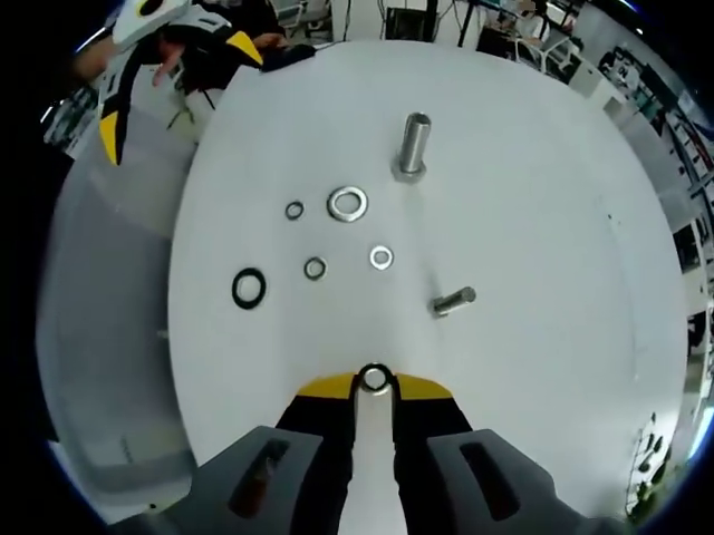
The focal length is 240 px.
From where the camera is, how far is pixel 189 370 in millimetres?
161

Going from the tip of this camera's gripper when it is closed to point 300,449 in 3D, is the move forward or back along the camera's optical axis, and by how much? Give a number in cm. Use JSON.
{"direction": "back", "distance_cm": 7.3}

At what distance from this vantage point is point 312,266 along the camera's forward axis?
0.188 m

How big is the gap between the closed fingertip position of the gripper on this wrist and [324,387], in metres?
0.045

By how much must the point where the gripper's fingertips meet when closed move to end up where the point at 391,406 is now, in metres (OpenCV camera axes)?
(0.015, 0.041, 0.034)

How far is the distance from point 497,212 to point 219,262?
270mm

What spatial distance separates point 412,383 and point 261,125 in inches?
12.39

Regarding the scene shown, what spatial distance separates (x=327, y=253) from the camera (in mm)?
191

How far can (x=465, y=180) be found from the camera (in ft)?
0.697

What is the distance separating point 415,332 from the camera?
174mm

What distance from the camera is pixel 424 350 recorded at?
171mm

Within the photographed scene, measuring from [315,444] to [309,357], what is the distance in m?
0.117

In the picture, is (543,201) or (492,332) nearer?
(492,332)

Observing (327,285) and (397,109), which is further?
(397,109)

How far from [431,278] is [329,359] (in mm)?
102

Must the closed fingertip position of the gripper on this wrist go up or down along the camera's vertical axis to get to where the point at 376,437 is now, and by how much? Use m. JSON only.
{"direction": "down", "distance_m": 0.067}

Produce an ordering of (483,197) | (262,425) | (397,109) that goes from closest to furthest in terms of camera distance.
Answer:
1. (262,425)
2. (483,197)
3. (397,109)

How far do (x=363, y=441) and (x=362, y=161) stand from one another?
25.2 centimetres

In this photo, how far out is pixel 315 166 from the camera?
0.706 ft

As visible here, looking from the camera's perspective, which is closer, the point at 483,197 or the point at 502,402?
the point at 502,402

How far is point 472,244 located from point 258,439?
0.204 meters

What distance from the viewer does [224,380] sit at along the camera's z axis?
0.529 ft

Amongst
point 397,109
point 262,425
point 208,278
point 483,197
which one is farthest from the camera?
point 397,109

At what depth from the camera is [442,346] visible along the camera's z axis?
172 millimetres

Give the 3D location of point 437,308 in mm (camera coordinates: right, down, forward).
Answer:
(54, 27, 171)

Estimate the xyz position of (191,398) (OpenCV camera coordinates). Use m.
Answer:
(-0.164, 0.119, 0.154)

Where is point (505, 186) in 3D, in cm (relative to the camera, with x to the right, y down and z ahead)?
(15.2, -9.3, 21.2)
